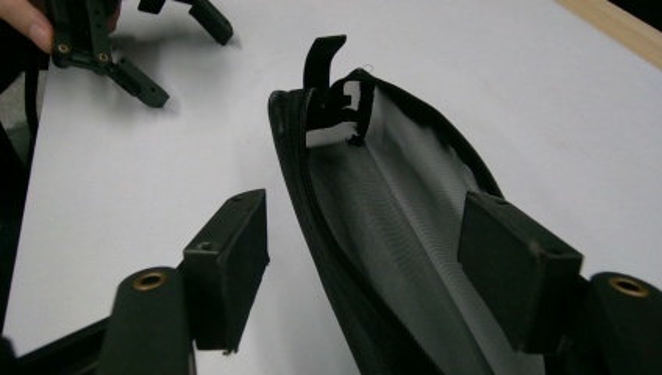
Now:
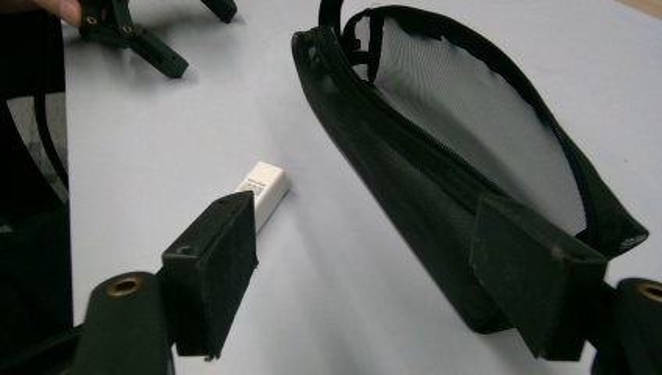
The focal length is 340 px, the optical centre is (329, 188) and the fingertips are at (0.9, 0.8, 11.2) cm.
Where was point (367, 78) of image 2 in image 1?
[357, 133]
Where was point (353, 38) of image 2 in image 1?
[342, 95]
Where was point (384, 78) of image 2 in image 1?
[374, 137]
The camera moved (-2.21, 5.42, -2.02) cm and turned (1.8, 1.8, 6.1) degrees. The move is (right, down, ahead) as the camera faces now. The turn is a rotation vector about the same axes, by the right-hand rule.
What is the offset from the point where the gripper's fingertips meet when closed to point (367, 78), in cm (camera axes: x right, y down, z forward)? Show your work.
Same point in image 1: (357, 133)
Lens distortion: small
With the camera's turn undone = (357, 133) rotated by (-1.8, -1.8, -6.1) degrees = (341, 142)
Parallax in y = 142 - 78 = 64 px
Pixels from centre = 142 - 188 = -46 px
Depth = (focal length * move down - pixels from centre * move ahead) / parallax = (340 * 5.42 - (-46) * (-2.02)) / 64 = (1842.8 - 92.92) / 64 = 1749.88 / 64 = 27.3 cm
Right of the camera = (x - centre x) * depth / focal length = (367 - 329) * 27.3 / 340 = 3.1 cm
Down from the camera = (y - centre y) * depth / focal length = (78 - 188) * 27.3 / 340 = -8.8 cm
Offset = (right, down, depth) - fingertips = (3.1, -8.8, 27.3) - (0.9, 0.8, 11.2) = (2.2, -9.6, 16.1) cm
If I closed now, would that point be between the fingertips? no
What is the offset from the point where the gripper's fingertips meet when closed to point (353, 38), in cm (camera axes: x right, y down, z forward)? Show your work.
Same point in image 1: (342, 95)
Lens distortion: small
With the camera's turn undone = (342, 95) rotated by (-1.8, -1.8, -6.1) degrees = (322, 106)
Parallax in y = 106 - 38 = 68 px
Pixels from centre = 106 - 188 = -82 px
Depth = (focal length * move down - pixels from centre * move ahead) / parallax = (340 * 5.42 - (-82) * (-2.02)) / 68 = (1842.8 - 165.64) / 68 = 1677.16 / 68 = 24.7 cm
Right of the camera = (x - centre x) * depth / focal length = (353 - 329) * 24.7 / 340 = 1.7 cm
Down from the camera = (y - centre y) * depth / focal length = (38 - 188) * 24.7 / 340 = -10.9 cm
Offset = (right, down, depth) - fingertips = (1.7, -10.9, 24.7) - (0.9, 0.8, 11.2) = (0.8, -11.7, 13.5) cm
If I closed now, would that point be between the fingertips? no
